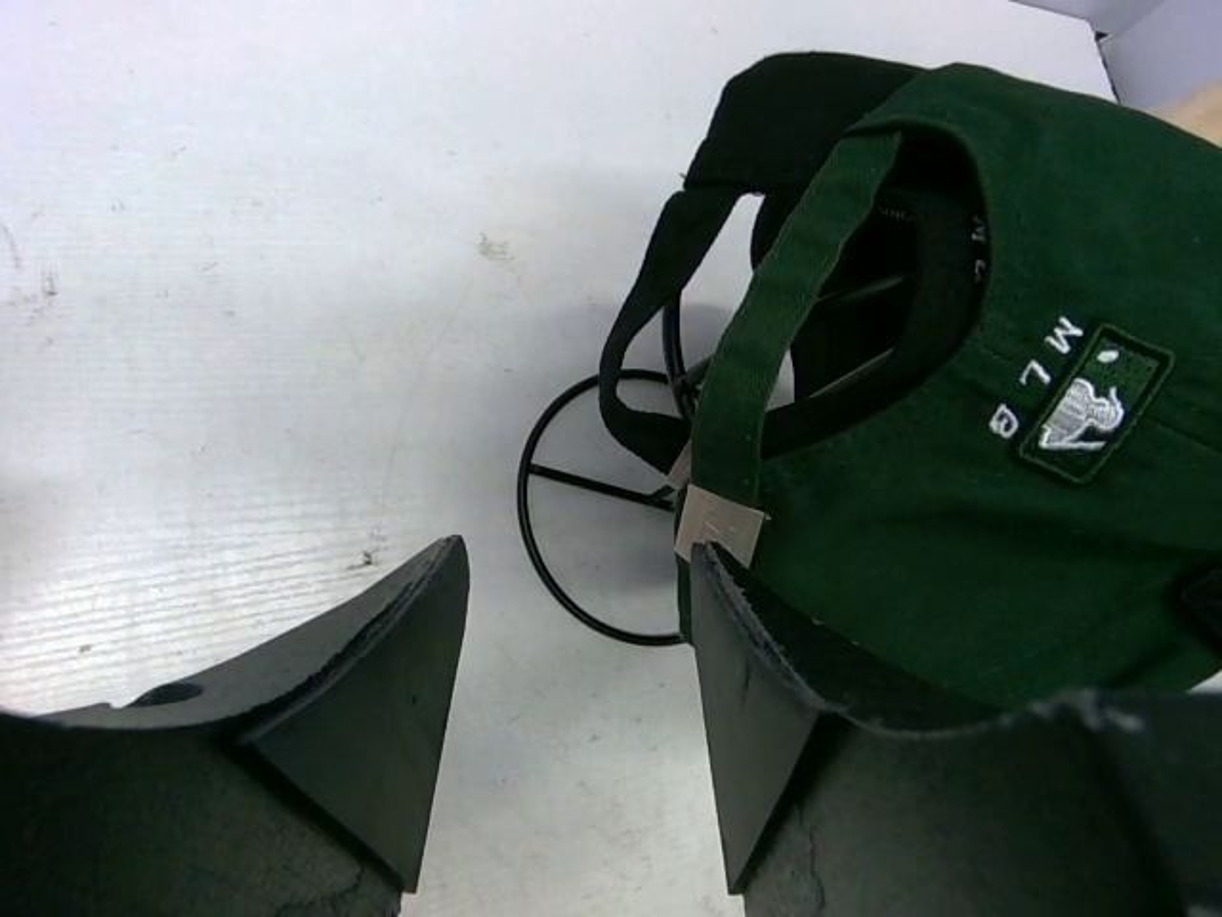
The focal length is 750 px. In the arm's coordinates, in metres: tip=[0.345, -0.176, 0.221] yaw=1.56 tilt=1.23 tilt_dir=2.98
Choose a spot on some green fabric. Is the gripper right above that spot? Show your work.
Green fabric: pixel (1012, 577)
Where the gripper would land: (412, 636)
Error right in the picture ~ 0.103 m
Error up in the picture ~ 0.001 m
Picture right, in the arm's axes = (cos(yaw), sin(yaw)) = (cos(1.56), sin(1.56)) = (0.011, 1.000)
Picture up, in the arm's axes = (-sin(yaw), cos(yaw)) = (-1.000, 0.011)
Move = error right * picture right + error up * picture up = 0.103 * (0.011, 1.000) + 0.001 * (-1.000, 0.011) = (0.000, 0.103) m
New position = tip + move = (0.345, -0.176) + (0.000, 0.103) = (0.345, -0.073) m
Distance to move = sqrt(0.000**2 + 0.103**2) = 0.103 m
Lined up (within 0.02 m)? 0.103 >= 0.02, so no
